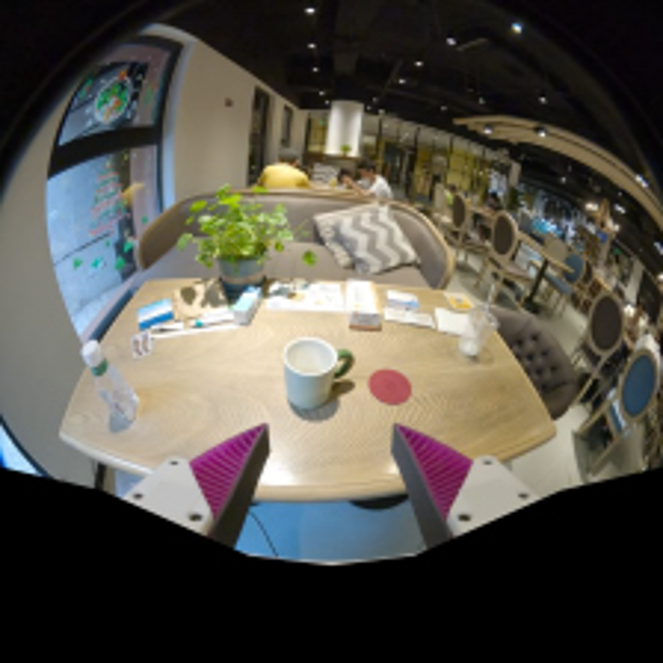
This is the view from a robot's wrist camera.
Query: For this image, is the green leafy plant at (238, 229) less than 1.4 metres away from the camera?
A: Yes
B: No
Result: A
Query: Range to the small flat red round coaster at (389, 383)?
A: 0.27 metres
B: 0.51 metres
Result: B
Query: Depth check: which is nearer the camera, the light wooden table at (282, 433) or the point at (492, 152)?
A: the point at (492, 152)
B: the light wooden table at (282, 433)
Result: B
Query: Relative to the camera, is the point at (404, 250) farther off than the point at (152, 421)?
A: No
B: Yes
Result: B
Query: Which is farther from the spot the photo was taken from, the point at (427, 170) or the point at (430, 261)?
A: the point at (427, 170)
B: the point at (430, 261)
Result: A
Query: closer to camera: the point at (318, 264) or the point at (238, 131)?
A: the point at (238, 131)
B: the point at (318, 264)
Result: B
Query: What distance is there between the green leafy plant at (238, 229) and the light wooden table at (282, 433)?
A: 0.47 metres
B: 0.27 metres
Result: A
